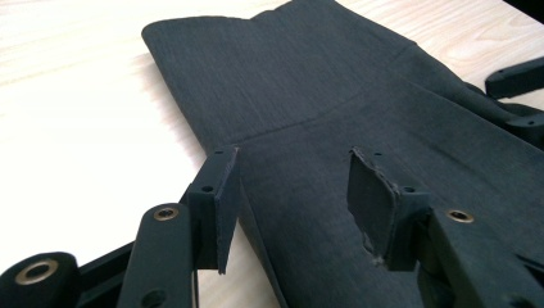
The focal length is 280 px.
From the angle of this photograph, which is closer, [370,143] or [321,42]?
[370,143]

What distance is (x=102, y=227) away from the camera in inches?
5.97

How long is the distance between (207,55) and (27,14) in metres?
0.153

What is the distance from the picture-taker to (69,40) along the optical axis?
0.220m

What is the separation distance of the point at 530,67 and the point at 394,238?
23.7 cm

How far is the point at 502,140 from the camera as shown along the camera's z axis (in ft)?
0.692

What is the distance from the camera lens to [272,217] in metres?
0.156

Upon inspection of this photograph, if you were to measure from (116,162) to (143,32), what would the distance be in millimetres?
114

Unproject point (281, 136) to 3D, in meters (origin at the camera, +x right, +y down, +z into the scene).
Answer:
(0.006, -0.012, 0.192)

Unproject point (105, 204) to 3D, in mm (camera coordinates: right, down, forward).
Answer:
(-95, 29, 158)

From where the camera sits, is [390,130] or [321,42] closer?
[390,130]

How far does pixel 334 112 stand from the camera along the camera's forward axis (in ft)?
0.707

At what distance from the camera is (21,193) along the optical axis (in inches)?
6.05

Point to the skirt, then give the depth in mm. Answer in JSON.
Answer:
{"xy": [321, 96], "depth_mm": 223}

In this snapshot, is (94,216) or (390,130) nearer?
(94,216)

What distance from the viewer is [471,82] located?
0.282m

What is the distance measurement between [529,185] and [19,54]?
1.251ft

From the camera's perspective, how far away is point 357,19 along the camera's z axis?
11.00 inches
